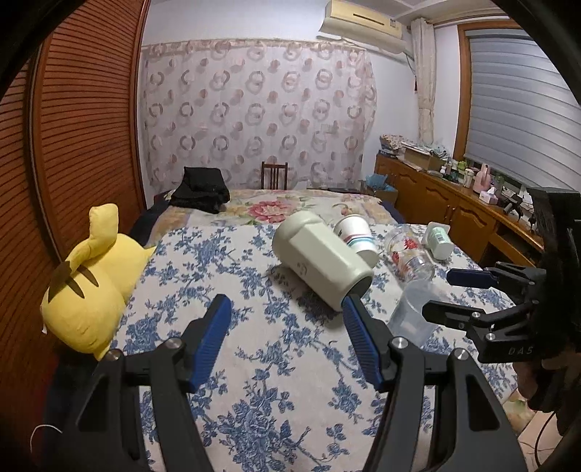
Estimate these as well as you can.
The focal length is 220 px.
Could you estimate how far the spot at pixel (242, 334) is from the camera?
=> 23.6 centimeters.
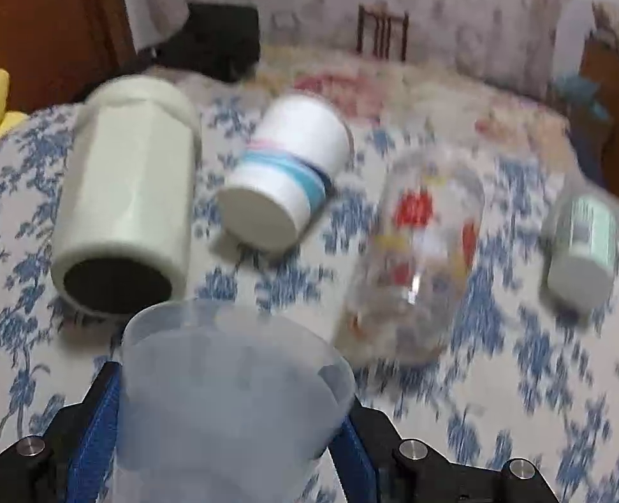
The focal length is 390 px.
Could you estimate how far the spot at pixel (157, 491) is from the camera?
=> 8.4 centimeters.
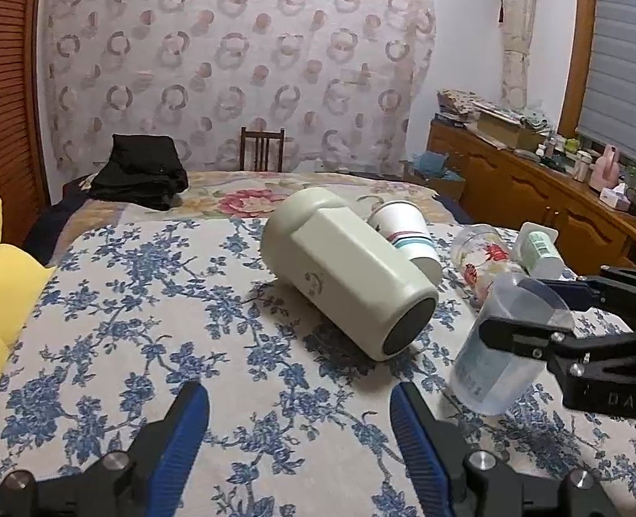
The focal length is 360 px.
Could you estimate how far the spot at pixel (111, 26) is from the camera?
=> 142.9 centimeters.
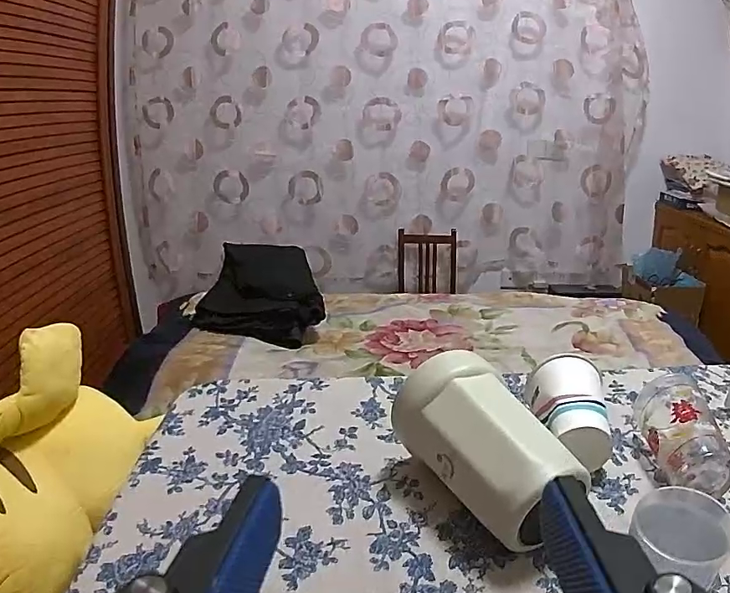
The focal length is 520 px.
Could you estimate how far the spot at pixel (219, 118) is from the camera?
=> 203.0 centimeters.
